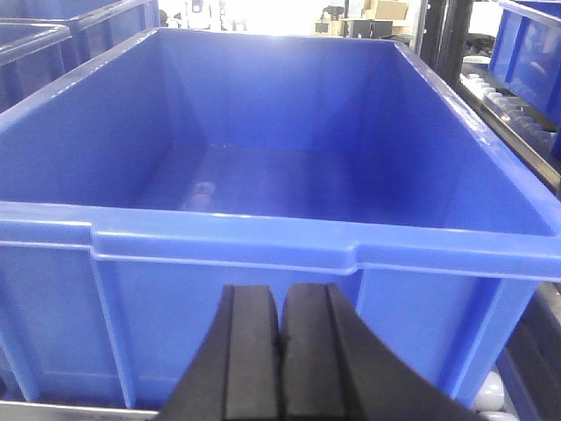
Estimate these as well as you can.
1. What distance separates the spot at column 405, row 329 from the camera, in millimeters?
243 millimeters
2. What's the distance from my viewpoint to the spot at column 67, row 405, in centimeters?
28.2 centimeters
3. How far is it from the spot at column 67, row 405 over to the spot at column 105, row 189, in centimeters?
21.7 centimeters
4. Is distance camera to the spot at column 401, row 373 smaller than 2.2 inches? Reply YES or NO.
NO
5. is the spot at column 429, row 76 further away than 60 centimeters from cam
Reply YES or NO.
NO
